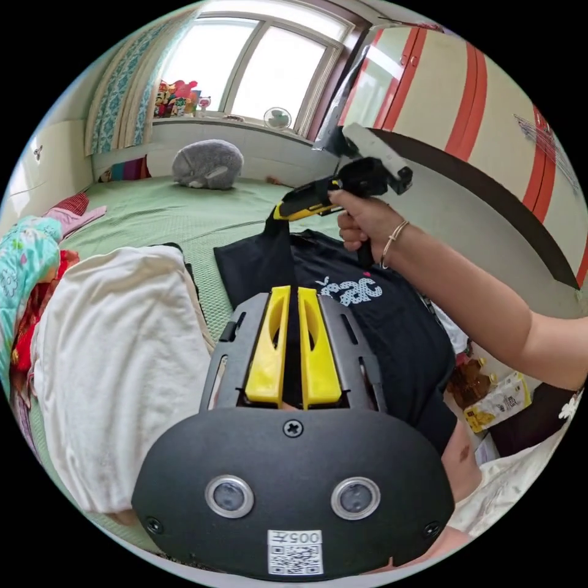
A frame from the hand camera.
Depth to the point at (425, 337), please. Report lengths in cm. 46.7
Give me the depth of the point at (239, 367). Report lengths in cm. 7.0
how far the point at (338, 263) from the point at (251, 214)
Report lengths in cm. 47.7
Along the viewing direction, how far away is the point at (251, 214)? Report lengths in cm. 75.0
